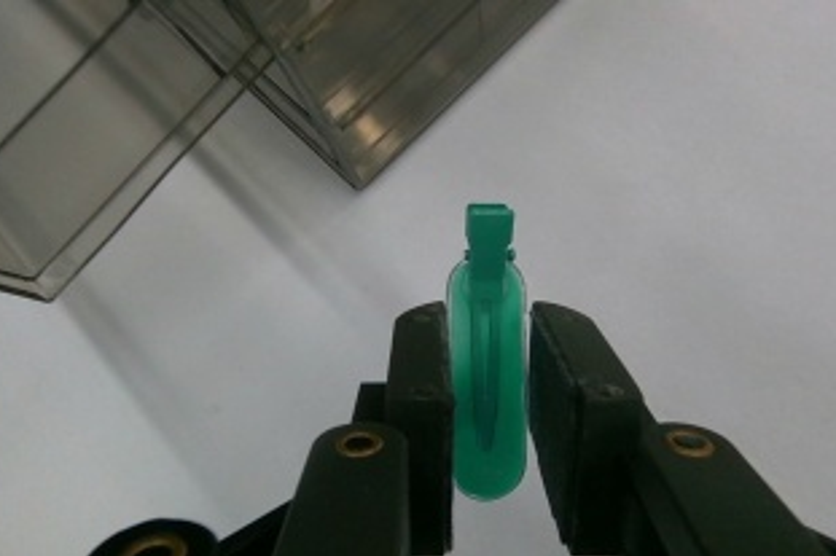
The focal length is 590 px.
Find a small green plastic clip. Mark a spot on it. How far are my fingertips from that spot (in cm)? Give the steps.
Where the fingertips would meet: at (488, 356), depth ≈ 11.2 cm
Small green plastic clip: at (490, 366), depth ≈ 9.1 cm
Forward = object depth - fingertip depth = 9.1 - 11.2 = -2.1 cm
Right of the fingertips ≈ -0.1 cm
Down from the fingertips ≈ 0.0 cm
Total distance = √(forward² + right² + down²) = √((-2.1)² + (-0.1)² + 0.0²) = 2.1 cm
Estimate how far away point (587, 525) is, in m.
0.08
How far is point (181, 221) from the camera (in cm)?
20.8
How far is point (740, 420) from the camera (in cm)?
16.6
